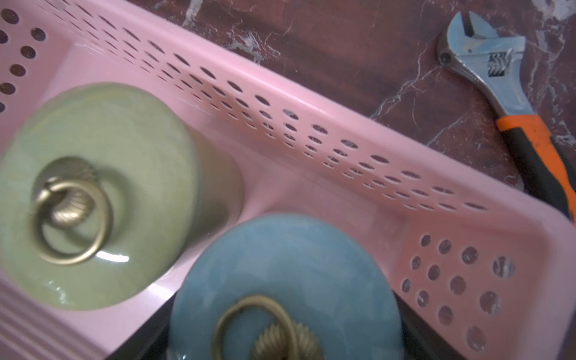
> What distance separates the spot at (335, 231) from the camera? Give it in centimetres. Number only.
7.3
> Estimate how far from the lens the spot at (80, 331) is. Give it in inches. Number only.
6.1
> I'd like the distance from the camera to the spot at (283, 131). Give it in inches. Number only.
4.7
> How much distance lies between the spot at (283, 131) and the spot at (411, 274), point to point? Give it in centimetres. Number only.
11.7
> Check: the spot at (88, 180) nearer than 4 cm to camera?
nope
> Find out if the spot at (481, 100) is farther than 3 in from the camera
yep
